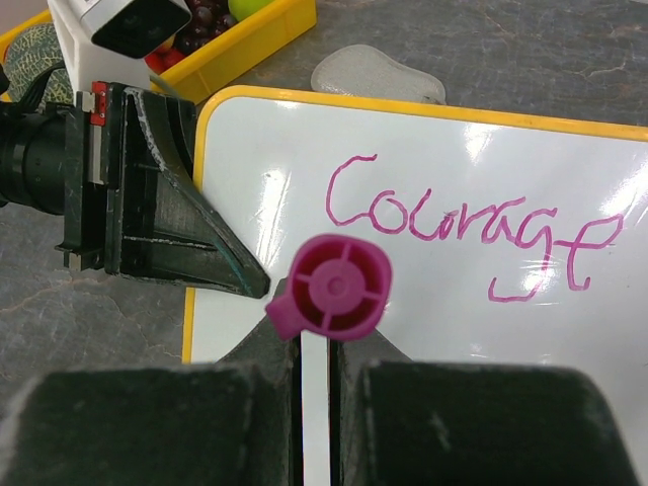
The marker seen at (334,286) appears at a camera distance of 6 centimetres.
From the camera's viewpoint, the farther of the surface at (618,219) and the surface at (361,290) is the surface at (618,219).
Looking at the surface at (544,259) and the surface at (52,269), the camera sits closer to the surface at (544,259).
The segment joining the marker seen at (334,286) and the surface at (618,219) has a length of 17 centimetres.
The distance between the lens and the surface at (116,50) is 20 centimetres.
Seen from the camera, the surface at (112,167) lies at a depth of 20 centimetres.
